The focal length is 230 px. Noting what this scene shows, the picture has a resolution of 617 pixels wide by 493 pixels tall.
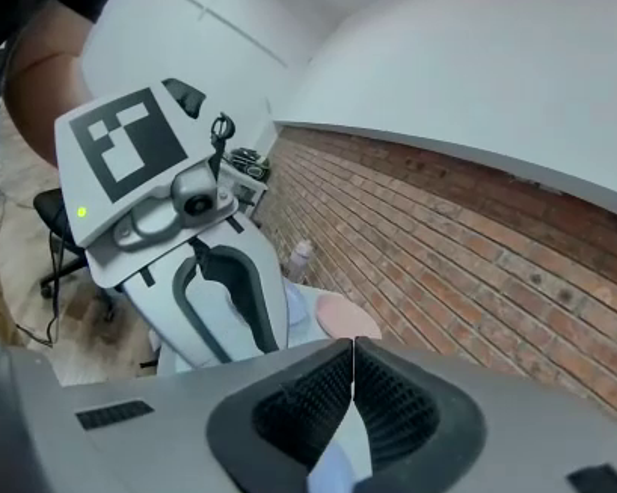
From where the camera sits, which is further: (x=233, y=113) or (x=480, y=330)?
(x=233, y=113)

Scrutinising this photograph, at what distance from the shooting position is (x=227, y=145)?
282.8 cm

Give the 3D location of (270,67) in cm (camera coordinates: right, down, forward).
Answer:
(-59.8, -237.0, 256.8)

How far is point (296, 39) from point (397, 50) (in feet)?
7.689

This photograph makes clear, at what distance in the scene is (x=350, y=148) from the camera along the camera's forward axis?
1.337 m

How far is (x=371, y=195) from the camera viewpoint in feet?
3.445

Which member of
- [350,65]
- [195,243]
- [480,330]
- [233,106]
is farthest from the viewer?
[233,106]

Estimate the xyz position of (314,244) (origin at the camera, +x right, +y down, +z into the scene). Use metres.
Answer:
(0.033, -0.008, 1.314)

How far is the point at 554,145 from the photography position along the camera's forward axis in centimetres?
32.5

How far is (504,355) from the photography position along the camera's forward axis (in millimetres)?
441

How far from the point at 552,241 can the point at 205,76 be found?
350.0 cm

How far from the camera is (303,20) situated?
7.734 ft

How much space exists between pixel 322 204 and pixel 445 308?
96.0 cm

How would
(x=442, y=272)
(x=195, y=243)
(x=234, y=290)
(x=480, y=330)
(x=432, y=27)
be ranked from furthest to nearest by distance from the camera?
1. (x=432, y=27)
2. (x=442, y=272)
3. (x=480, y=330)
4. (x=234, y=290)
5. (x=195, y=243)

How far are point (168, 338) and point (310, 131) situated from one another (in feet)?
7.220

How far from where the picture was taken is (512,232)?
497 millimetres

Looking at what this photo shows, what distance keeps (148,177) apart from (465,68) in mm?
1048

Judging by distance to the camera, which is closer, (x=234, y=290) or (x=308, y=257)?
(x=234, y=290)

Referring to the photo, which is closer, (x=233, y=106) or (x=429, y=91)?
(x=429, y=91)

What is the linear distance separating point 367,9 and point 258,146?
7.254 feet

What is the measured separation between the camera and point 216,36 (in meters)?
2.182

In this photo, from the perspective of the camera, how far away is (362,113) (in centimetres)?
107.2

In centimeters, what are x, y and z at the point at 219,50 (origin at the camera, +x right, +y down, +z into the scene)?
(-123.9, -240.8, 227.7)
